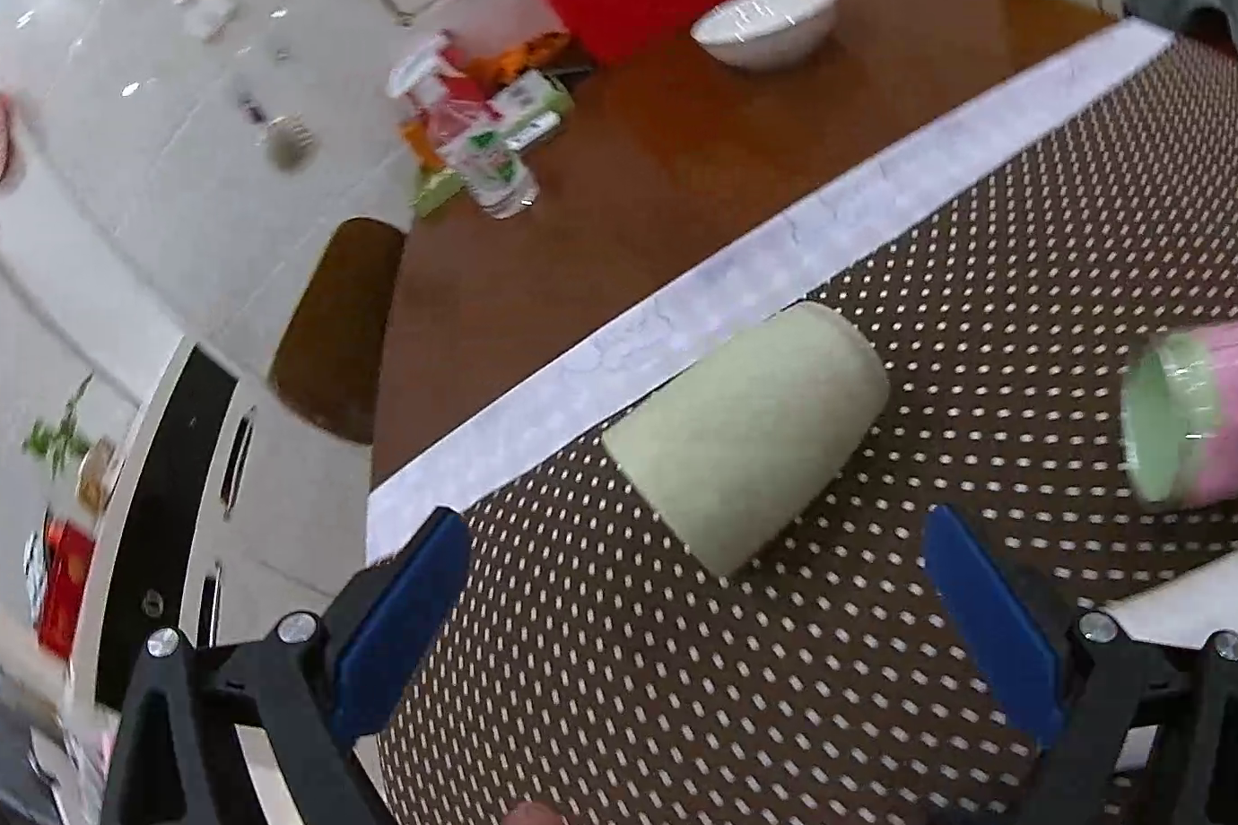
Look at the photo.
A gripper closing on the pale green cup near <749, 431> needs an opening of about 7 cm.
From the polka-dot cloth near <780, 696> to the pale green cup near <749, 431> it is 11 cm.
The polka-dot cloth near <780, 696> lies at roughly 19 cm from the camera.
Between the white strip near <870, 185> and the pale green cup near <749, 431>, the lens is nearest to the pale green cup.
